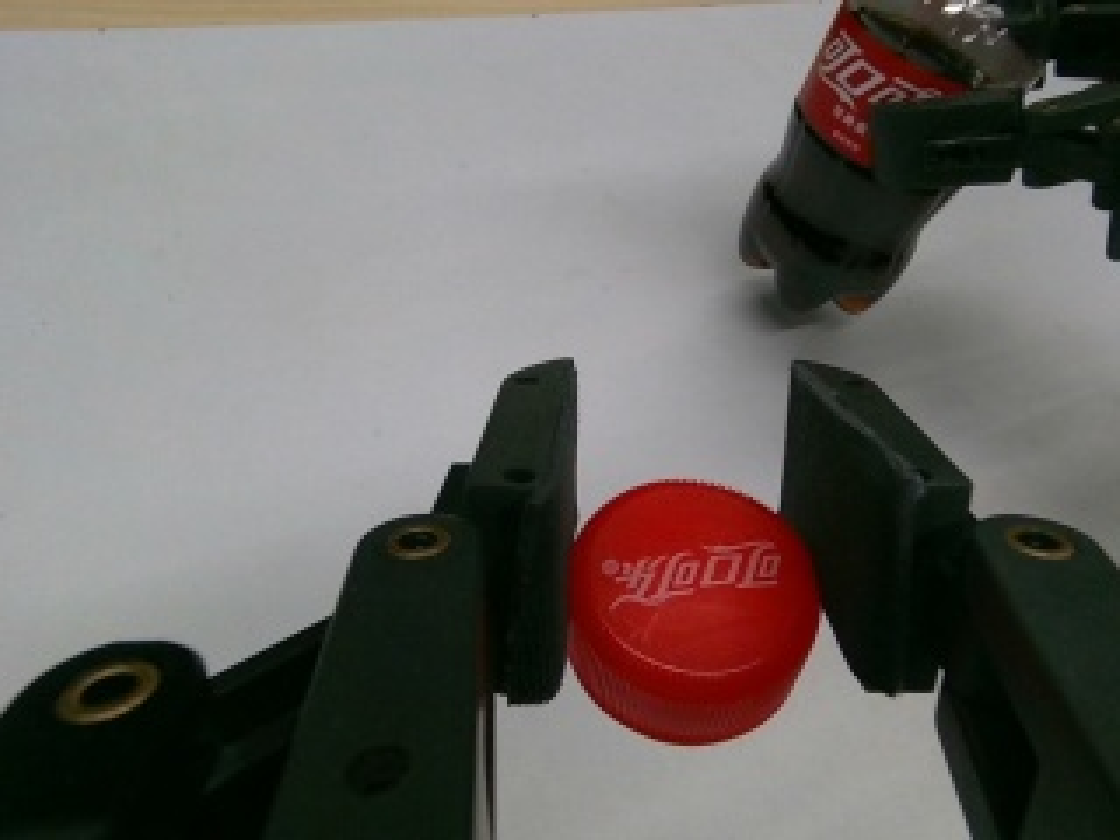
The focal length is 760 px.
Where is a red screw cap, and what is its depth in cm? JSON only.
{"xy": [694, 610], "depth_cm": 8.8}
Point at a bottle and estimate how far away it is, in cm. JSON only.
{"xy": [841, 166], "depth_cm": 23.9}
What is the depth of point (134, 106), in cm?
29.4
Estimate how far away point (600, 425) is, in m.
0.263
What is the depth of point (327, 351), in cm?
25.3
